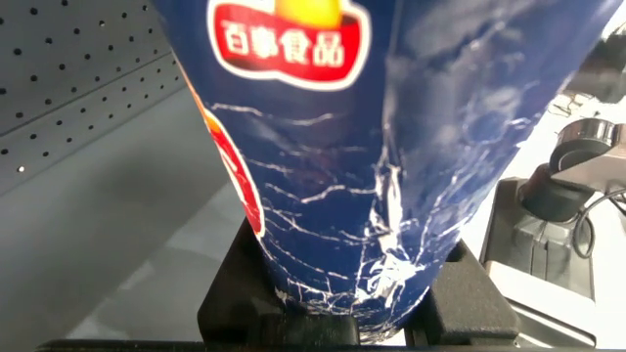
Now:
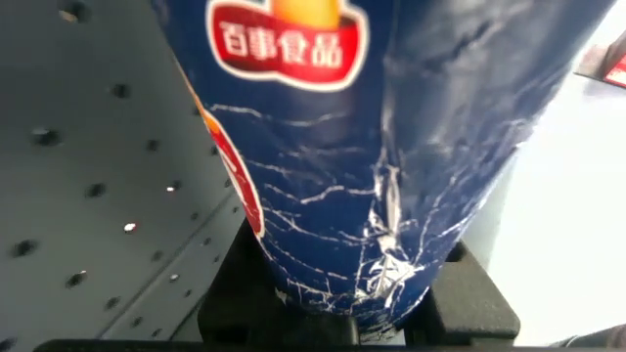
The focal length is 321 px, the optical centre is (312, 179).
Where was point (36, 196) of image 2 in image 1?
[26, 32]
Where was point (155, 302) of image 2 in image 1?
[70, 120]
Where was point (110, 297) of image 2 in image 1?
[48, 100]
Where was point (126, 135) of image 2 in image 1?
[65, 23]
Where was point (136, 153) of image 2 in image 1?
[69, 33]
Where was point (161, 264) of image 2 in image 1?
[76, 98]
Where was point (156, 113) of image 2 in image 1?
[80, 18]
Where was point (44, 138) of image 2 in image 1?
[33, 11]
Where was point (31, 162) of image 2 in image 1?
[27, 19]
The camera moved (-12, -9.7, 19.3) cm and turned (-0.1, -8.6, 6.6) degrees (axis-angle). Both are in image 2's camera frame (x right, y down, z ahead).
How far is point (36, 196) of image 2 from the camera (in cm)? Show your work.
In image 1: (26, 32)
Lens distortion: small
With the camera's turn undone = (26, 32) rotated by (0.1, 8.6, -6.6) degrees = (90, 75)
Parallax in y = 75 − 196 = -121 px
Pixels from centre = 75 − 179 = -104 px
Depth = (focal length × move down − pixels from centre × move ahead) / parallax = (321 × (-9.7) − (-104) × 19.3) / (-121) = (-3113.7 − (-2007.2)) / (-121) = -1106.5 / (-121) = 9.1 cm
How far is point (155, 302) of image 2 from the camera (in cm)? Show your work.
In image 1: (70, 120)
Lens distortion: small
With the camera's turn undone = (70, 120) rotated by (0.1, 8.6, -6.6) degrees = (134, 148)
Parallax in y = 148 − 302 = -154 px
Pixels from centre = 148 − 179 = -31 px
Depth = (focal length × move down − pixels from centre × move ahead) / parallax = (321 × (-9.7) − (-31) × 19.3) / (-154) = (-3113.7 − (-598.3)) / (-154) = -2515.4 / (-154) = 16.3 cm
